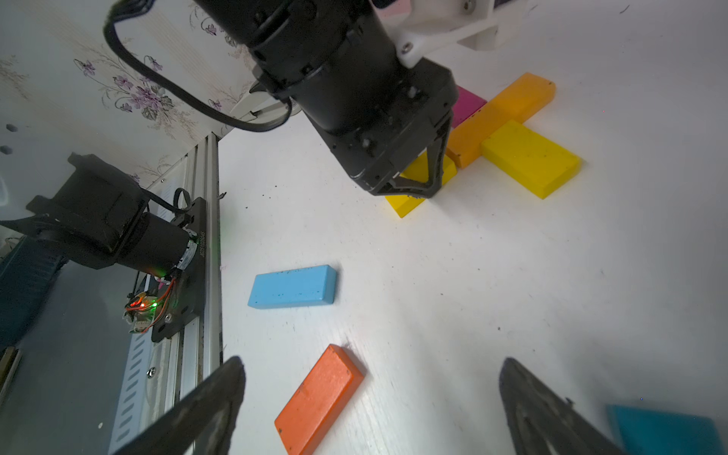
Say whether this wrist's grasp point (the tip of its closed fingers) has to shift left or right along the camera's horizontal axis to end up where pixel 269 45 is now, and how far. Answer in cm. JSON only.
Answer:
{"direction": "left", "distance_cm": 3.9}

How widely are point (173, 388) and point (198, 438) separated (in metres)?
0.239

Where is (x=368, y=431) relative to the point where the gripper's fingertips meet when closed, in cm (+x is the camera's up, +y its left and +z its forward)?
(-6.7, -0.1, 6.2)

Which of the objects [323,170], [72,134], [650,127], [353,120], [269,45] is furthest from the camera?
[72,134]

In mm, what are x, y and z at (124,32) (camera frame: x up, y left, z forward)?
(296, 395, 417)

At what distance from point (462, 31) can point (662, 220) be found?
0.480ft

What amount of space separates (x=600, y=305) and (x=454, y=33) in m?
0.153

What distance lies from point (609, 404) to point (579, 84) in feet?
0.688

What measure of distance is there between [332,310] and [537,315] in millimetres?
142

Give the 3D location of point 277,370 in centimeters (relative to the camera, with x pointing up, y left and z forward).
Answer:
(-10.9, 7.1, 20.7)

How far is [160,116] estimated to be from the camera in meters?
0.500

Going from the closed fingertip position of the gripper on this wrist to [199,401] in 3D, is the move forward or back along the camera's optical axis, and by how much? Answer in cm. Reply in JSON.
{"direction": "back", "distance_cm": 2.2}

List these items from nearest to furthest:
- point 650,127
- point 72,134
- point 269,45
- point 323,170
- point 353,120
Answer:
point 269,45 < point 353,120 < point 650,127 < point 323,170 < point 72,134

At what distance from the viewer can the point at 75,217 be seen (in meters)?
0.234

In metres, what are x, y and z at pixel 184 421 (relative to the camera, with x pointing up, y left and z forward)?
(-0.048, 0.048, 0.067)

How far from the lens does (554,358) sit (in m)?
0.135

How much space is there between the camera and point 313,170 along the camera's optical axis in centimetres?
31.3

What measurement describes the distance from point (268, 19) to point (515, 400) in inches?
6.06

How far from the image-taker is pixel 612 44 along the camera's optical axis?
0.207m

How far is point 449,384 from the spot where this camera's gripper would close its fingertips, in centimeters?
8.1

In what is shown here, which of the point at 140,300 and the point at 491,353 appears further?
the point at 140,300

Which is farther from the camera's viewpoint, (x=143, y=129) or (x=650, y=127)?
(x=143, y=129)

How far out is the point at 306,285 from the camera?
21.5 centimetres

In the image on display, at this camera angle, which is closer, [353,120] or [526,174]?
[353,120]

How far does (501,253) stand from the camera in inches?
6.71

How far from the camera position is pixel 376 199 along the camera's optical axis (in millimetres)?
244

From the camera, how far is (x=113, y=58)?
42.9 cm
